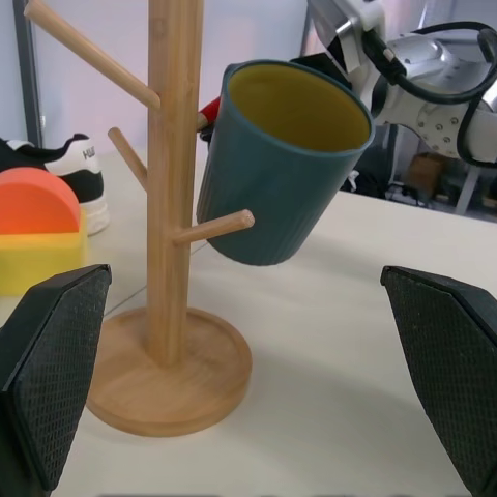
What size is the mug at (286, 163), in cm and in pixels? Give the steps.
Actual span ≈ 13.0 cm
Opposite edges: (266, 264), (306, 68)
Span in pixels = √((306 − 266)² + (264 − 68)²) = 200 px
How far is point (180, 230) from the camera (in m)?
0.25
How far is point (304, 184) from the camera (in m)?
0.22
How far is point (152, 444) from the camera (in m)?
0.25
